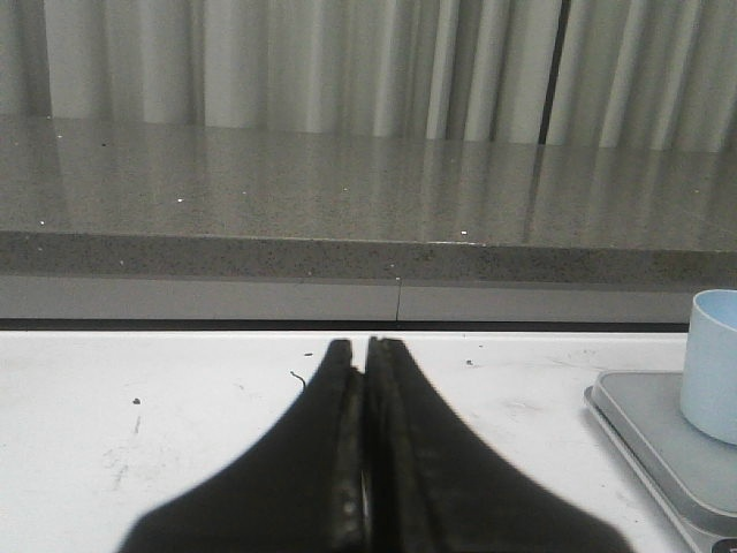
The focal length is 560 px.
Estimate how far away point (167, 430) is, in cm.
40.1
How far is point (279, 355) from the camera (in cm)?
50.6
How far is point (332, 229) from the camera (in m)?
0.55
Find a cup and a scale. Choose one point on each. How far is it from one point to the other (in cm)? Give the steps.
Cup: pixel (709, 369), depth: about 36.1 cm
Scale: pixel (684, 467), depth: about 34.7 cm
Offset in the image plane: about 6.2 cm
Depth offset = 36.1 - 34.7 = 1.4 cm
Distance = sqrt(offset in the image plane^2 + depth offset^2) = sqrt(6.2^2 + 1.4^2) = 6.4 cm
